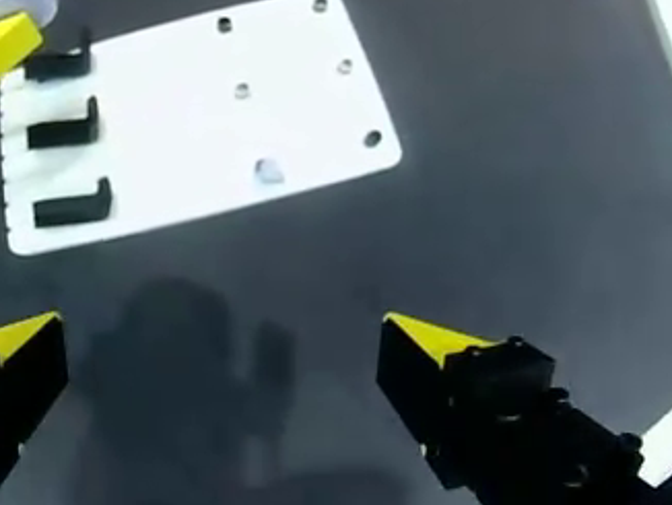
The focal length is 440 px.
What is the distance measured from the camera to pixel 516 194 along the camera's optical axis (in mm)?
321

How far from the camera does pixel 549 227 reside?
0.32 meters

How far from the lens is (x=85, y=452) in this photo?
25.4 centimetres

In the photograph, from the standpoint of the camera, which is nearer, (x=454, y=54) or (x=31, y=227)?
(x=31, y=227)

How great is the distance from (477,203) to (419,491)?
21.8 cm

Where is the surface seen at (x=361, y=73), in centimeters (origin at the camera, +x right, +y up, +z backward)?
(2.3, 13.1, -30.6)

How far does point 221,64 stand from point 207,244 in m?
0.13

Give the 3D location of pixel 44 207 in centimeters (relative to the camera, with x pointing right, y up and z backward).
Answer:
(-19.2, 2.4, -24.4)

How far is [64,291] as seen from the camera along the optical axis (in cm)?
26.2

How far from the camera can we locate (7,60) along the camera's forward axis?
126 mm

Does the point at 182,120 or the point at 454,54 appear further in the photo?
the point at 454,54

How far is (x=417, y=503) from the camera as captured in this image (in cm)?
28.8

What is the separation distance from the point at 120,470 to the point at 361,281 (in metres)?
0.22

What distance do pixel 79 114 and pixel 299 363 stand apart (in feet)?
0.79

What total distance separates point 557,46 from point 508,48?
6.2cm

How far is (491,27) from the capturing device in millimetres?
336

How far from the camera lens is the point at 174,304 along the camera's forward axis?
0.905 feet

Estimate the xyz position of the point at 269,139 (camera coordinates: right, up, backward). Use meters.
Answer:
(-0.046, 0.078, -0.292)

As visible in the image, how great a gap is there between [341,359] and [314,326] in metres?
0.03

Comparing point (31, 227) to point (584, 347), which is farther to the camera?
point (584, 347)

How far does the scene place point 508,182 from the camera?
0.32 meters
